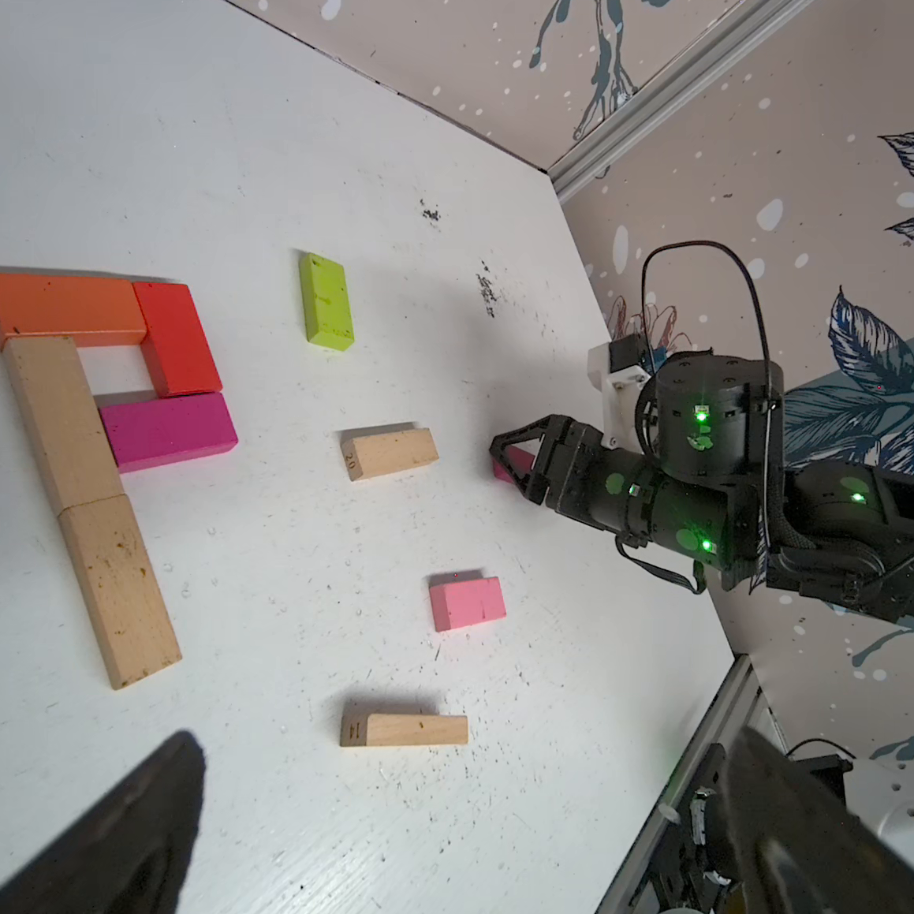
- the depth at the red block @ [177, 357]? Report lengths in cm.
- 28 cm.
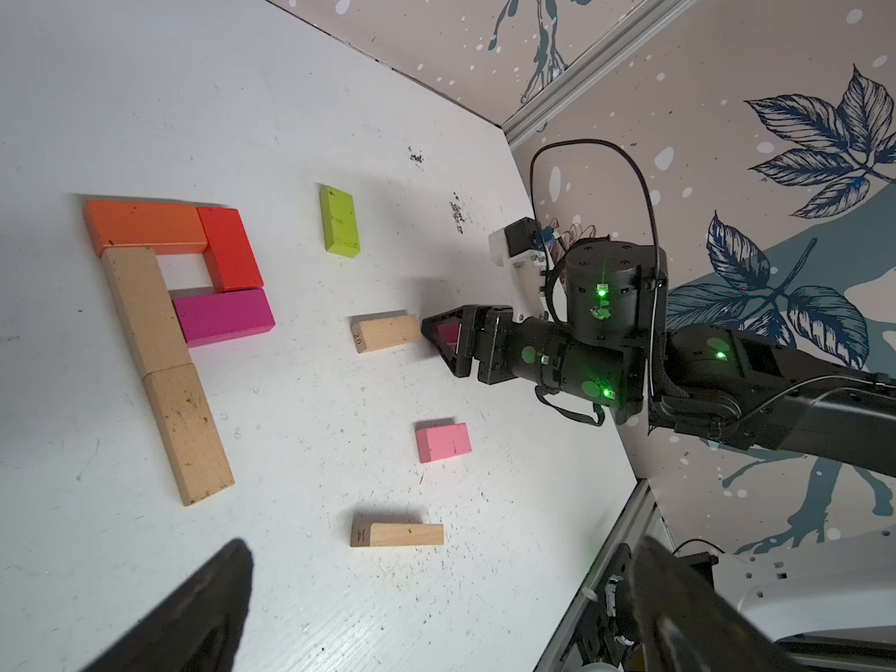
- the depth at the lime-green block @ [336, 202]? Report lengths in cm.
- 37 cm.
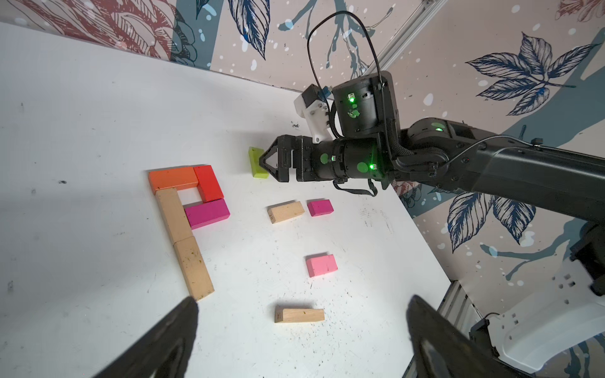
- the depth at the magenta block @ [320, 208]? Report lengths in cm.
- 47 cm.
